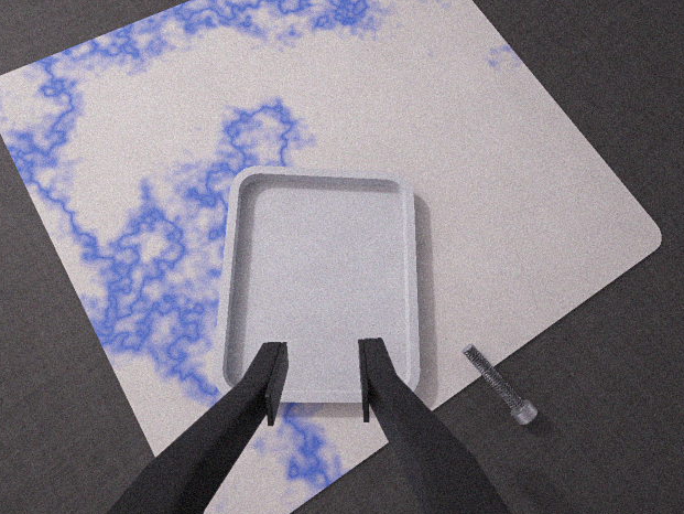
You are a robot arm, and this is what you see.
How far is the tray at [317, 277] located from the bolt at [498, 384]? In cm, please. 11.5 cm.
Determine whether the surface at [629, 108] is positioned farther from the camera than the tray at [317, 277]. Yes.
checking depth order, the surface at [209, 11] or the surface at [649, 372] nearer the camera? The surface at [649, 372].
